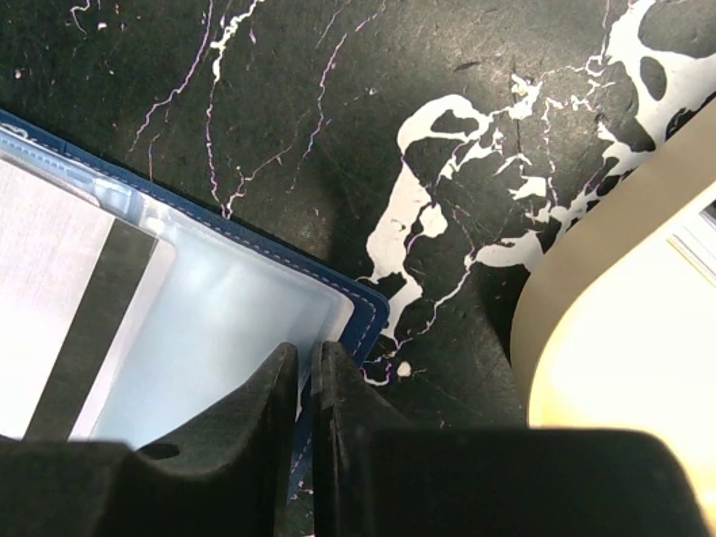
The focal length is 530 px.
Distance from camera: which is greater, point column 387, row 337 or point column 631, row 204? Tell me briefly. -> Point column 387, row 337 is the farther one.
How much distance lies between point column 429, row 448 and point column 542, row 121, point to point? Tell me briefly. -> It comes to 115mm.
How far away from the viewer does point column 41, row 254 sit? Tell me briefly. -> Around 146mm.
